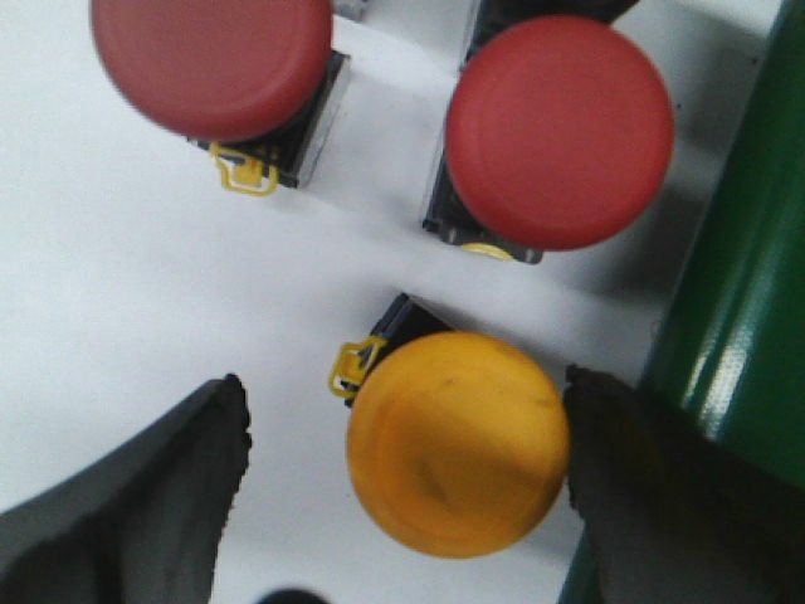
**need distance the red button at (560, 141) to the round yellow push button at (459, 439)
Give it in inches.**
2.0

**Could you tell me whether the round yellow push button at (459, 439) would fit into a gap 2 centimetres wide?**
Nope

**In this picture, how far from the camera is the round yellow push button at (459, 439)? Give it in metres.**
0.103

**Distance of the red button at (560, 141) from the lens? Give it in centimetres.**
10.2

